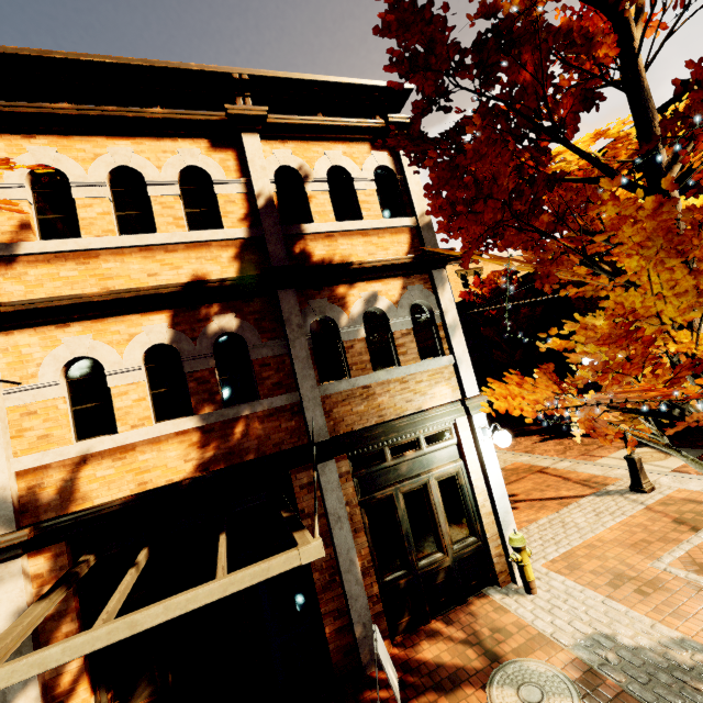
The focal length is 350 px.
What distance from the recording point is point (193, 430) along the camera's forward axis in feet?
17.0

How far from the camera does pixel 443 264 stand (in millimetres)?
6797

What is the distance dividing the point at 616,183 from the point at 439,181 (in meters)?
1.48

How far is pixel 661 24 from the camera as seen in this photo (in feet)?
13.5

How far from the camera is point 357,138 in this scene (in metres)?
6.87

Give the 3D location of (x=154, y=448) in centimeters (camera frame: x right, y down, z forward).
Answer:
(-280, 138, 498)

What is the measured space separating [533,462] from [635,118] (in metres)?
11.2

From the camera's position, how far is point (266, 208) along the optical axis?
587cm

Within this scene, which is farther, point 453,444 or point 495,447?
point 495,447

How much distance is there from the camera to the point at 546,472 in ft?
36.6

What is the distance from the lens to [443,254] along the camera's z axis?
668 cm

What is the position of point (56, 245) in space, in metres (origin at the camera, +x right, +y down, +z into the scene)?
(-4.08, -1.47, 4.86)

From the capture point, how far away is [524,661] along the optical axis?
4.67 meters

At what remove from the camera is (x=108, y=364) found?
496 cm

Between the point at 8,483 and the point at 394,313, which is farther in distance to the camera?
the point at 394,313

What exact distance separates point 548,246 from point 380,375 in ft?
10.5

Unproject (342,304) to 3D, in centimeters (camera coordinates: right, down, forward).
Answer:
(-16, -82, 620)

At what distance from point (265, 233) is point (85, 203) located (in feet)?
8.42

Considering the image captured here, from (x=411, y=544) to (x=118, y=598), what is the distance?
448cm

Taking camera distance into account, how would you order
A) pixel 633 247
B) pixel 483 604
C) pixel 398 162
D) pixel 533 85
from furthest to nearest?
pixel 398 162 → pixel 483 604 → pixel 533 85 → pixel 633 247

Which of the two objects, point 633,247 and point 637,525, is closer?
point 633,247

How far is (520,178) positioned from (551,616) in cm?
637

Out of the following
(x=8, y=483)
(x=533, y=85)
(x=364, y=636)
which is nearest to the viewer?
(x=533, y=85)
